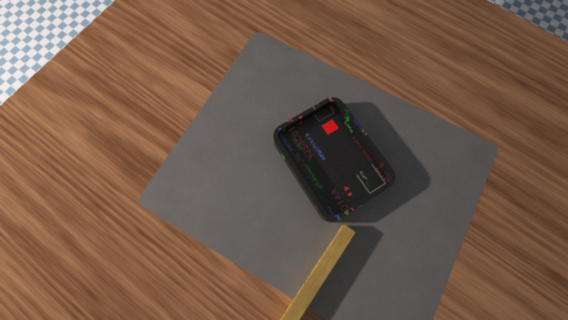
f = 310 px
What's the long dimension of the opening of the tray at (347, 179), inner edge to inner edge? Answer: 16.2 centimetres
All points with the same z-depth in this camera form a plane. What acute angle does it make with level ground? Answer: 17 deg
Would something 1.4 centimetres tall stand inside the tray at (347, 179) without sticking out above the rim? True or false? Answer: true
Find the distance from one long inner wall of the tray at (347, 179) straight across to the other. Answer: 11.9 centimetres
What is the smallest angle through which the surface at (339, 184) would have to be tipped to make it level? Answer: 0 deg
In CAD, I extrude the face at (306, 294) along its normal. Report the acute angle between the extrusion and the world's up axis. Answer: 1 deg
